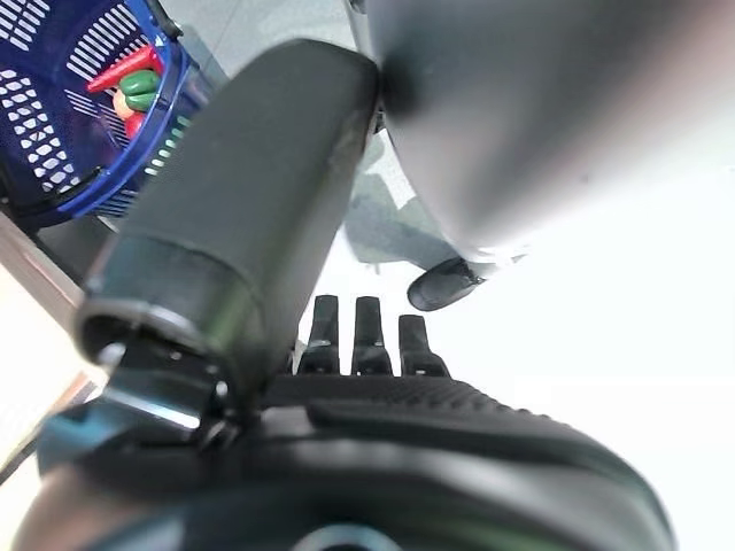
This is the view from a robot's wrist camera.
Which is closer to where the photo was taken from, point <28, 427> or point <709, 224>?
point <28, 427>
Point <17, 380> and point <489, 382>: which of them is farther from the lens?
point <489, 382>
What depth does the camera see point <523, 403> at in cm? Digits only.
58.9
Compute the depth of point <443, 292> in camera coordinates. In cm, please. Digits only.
60.0
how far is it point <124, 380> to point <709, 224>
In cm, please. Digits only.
80.0
